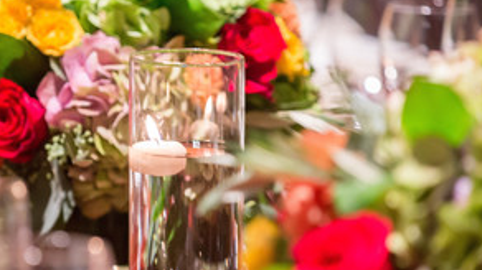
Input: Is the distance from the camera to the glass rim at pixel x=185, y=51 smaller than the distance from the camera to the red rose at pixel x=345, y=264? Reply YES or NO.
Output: NO
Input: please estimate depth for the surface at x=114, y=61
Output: Approx. 173.3cm
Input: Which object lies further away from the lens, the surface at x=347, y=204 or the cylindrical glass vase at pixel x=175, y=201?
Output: The cylindrical glass vase at pixel x=175, y=201
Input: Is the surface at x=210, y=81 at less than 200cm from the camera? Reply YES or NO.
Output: YES
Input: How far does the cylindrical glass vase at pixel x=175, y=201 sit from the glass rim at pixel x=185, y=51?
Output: Approx. 10.3cm
